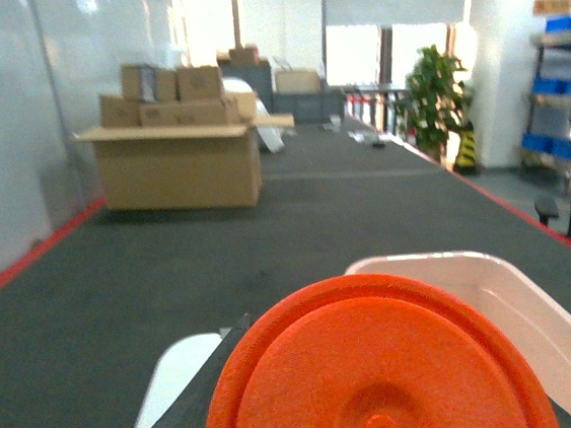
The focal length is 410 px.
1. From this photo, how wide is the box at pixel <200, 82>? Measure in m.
0.088 metres
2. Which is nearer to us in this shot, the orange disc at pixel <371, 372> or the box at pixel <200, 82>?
the orange disc
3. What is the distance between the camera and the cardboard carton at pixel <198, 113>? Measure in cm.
119.4 centimetres
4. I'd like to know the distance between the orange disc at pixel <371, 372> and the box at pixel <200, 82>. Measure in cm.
123.2 centimetres
